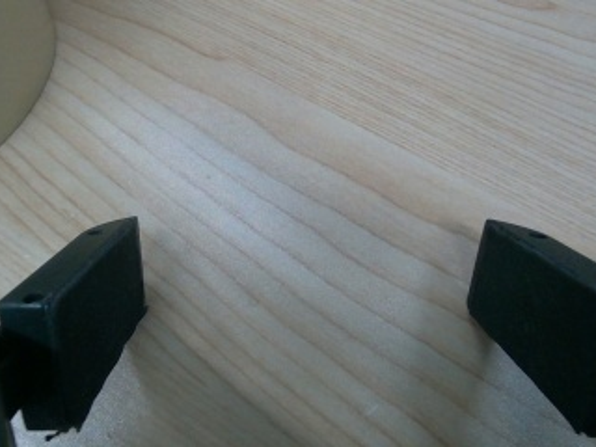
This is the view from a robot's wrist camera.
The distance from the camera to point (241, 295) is 10 centimeters.
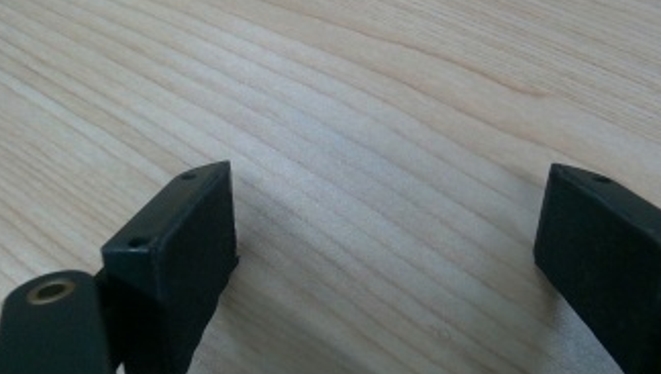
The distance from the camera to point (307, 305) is 10 centimeters.
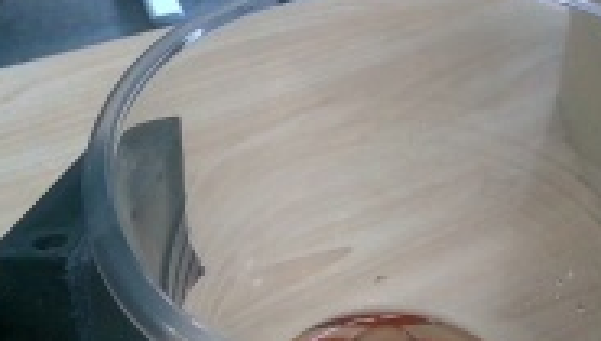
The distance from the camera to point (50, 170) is 33 centimeters.
